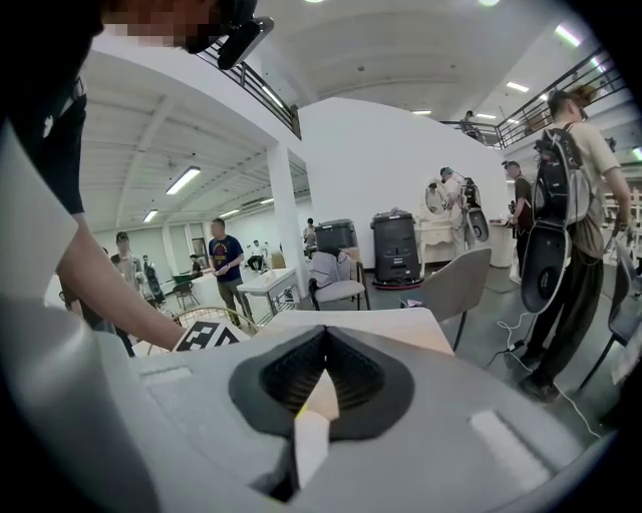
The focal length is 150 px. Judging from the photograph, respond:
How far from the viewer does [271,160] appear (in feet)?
6.451

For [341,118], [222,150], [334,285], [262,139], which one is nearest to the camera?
[334,285]

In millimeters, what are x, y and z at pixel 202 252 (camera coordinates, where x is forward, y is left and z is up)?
(4818, 4647, -32)

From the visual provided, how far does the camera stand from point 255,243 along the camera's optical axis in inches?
208.71

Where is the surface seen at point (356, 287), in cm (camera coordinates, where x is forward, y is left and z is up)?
(132.0, -27.8, -31.2)

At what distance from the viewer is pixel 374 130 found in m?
2.283

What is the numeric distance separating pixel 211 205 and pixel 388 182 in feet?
17.507

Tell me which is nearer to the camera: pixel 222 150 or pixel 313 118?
pixel 222 150

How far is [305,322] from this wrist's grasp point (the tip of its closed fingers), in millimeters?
518

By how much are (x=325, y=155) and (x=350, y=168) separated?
0.557 m

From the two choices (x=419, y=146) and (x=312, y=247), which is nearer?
(x=419, y=146)

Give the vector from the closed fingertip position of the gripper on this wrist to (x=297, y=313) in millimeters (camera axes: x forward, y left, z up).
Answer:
(534, 117, -218)

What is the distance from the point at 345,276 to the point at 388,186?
1889 mm

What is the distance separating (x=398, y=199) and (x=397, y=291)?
5.137 ft

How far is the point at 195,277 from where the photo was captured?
373.9cm

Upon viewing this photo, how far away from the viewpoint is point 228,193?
12.630ft

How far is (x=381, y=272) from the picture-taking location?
6.683 ft

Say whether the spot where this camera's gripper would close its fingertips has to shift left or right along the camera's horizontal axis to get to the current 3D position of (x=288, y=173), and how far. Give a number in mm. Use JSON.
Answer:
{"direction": "left", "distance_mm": 547}

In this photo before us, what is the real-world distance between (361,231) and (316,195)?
3.592 ft

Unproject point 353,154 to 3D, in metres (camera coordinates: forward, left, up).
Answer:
(2.471, -0.512, 1.776)

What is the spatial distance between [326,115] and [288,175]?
171.1 centimetres

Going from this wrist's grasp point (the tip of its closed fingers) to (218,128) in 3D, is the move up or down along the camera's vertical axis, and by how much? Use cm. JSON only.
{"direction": "up", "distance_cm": 169.1}

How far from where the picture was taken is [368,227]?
2.682 meters

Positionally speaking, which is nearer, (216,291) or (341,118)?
(341,118)

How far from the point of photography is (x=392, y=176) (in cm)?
238.5

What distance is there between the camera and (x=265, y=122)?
1543 mm

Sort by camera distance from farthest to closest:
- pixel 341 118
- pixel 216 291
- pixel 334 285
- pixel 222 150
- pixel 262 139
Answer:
pixel 216 291 > pixel 341 118 > pixel 222 150 > pixel 262 139 > pixel 334 285
